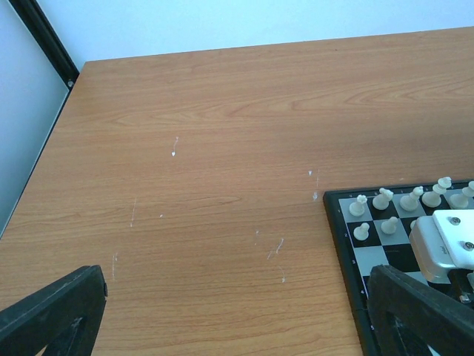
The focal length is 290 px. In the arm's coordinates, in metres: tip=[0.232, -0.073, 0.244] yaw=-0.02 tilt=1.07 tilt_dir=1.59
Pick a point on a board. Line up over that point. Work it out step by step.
Board: at (382, 248)
Going straight down, the gripper lands at: (251, 355)
Error right in the picture ≈ 0.148 m
Error up in the picture ≈ 0.100 m
Picture right, in the arm's axes = (cos(yaw), sin(yaw)) = (cos(-0.02), sin(-0.02)) = (1.000, -0.020)
Picture up, in the arm's axes = (-sin(yaw), cos(yaw)) = (0.020, 1.000)
Move = error right · picture right + error up · picture up = 0.148 · (1.000, -0.020) + 0.100 · (0.020, 1.000) = (0.150, 0.097) m
Target = tip + move = (0.232, -0.073) + (0.150, 0.097) = (0.382, 0.024) m
Length of the move = √(0.150² + 0.097²) = 0.179 m
Already lined up (within 0.02 m)? 0.179 ≥ 0.02, so no
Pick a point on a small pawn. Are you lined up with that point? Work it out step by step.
Small pawn: at (356, 208)
Going straight down, the gripper lands at: (251, 355)
Error right in the picture ≈ 0.128 m
Error up in the picture ≈ 0.147 m
Picture right, in the arm's axes = (cos(yaw), sin(yaw)) = (cos(-0.02), sin(-0.02)) = (1.000, -0.020)
Picture up, in the arm's axes = (-sin(yaw), cos(yaw)) = (0.020, 1.000)
Move = error right · picture right + error up · picture up = 0.128 · (1.000, -0.020) + 0.147 · (0.020, 1.000) = (0.131, 0.144) m
Target = tip + move = (0.232, -0.073) + (0.131, 0.144) = (0.363, 0.071) m
Length of the move = √(0.131² + 0.144²) = 0.195 m
Lined up (within 0.02 m)? 0.195 ≥ 0.02, so no
